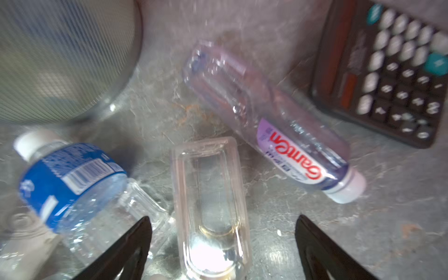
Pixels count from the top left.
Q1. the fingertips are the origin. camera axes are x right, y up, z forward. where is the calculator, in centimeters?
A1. [15.5, 10.2, 5.7]

